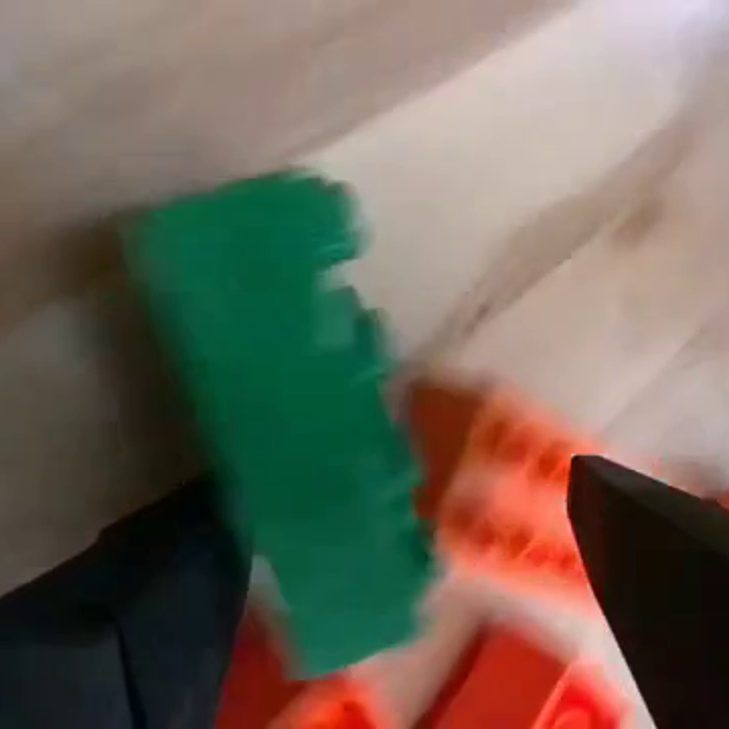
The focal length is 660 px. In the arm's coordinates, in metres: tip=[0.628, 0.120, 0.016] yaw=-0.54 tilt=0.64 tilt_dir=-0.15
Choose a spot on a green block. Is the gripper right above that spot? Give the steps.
Green block: at (284, 406)
Spot straight below the gripper: (414, 479)
Error right in the picture ~ -0.031 m
Error up in the picture ~ 0.017 m
Picture right, in the arm's axes = (cos(yaw), sin(yaw)) = (cos(-0.54), sin(-0.54)) = (0.858, -0.514)
Picture up, in the arm's axes = (-sin(yaw), cos(yaw)) = (0.514, 0.858)
Move = error right * picture right + error up * picture up = -0.031 * (0.858, -0.514) + 0.017 * (0.514, 0.858) = (-0.018, 0.031) m
New position = tip + move = (0.628, 0.120) + (-0.018, 0.031) = (0.610, 0.151) m
Distance to move = sqrt((-0.018)**2 + 0.031**2) = 0.036 m
Lined up (within 0.02 m)? 0.036 >= 0.02, so no
